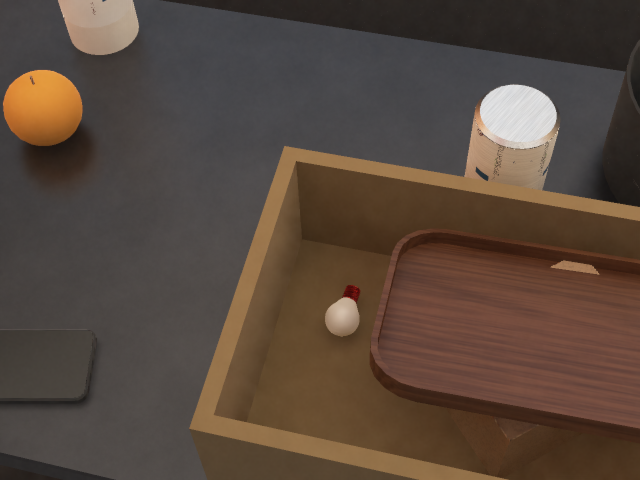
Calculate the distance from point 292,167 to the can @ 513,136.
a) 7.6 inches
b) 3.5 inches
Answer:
a
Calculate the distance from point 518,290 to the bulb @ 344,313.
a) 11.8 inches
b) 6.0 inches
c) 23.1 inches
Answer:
b
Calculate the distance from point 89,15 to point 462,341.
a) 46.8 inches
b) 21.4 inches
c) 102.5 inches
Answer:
b
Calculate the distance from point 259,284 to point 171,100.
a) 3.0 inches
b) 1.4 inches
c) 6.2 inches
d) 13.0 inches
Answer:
d
